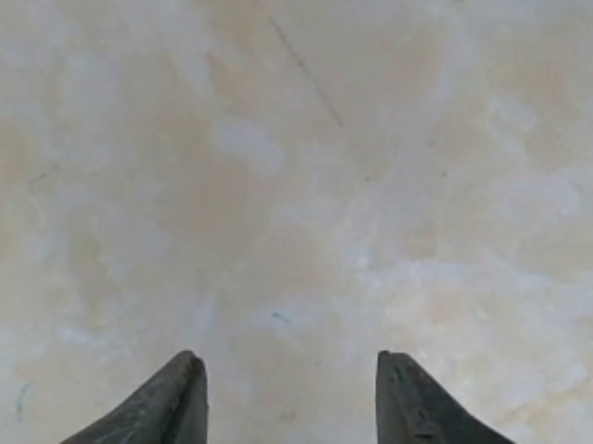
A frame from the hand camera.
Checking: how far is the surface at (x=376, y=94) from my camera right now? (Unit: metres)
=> Its depth is about 0.239 metres.
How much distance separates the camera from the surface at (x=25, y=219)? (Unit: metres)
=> I'd estimate 0.278 metres.
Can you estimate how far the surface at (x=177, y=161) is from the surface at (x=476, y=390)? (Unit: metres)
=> ~0.120 metres
